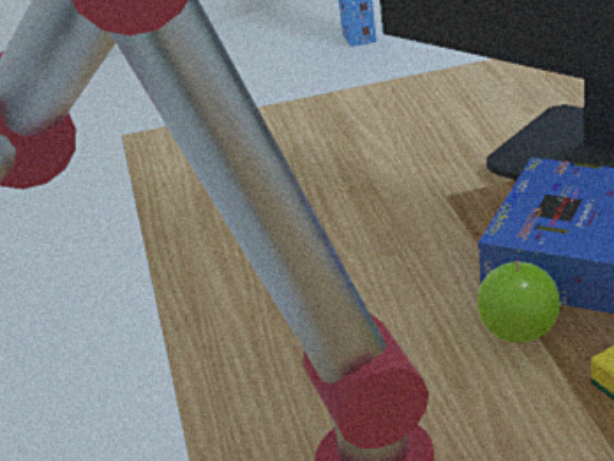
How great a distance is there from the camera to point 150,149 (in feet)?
4.68

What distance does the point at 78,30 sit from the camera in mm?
668

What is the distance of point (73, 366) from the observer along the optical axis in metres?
2.26

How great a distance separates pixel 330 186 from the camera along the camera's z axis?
1.30m

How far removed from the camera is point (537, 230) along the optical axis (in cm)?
107.1

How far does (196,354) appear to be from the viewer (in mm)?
1076

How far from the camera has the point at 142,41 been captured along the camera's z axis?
2.129 feet

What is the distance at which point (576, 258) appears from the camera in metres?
1.03
